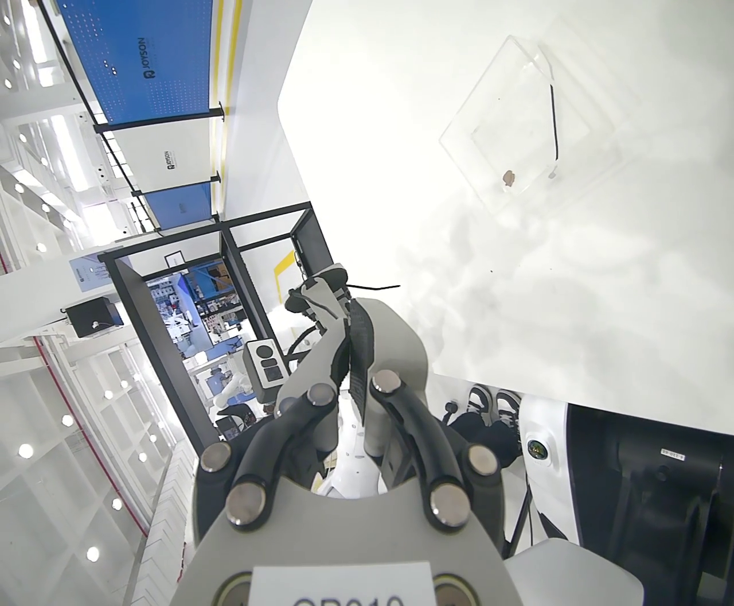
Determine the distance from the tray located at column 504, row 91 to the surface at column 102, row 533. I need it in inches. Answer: About 202.5in
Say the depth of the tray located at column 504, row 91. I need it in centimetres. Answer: About 22.7cm
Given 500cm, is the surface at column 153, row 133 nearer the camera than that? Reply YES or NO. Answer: YES
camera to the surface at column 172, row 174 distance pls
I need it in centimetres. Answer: About 357.1cm
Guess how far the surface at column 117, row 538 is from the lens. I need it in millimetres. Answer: About 3163mm
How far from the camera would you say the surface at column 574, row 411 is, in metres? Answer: About 0.553m
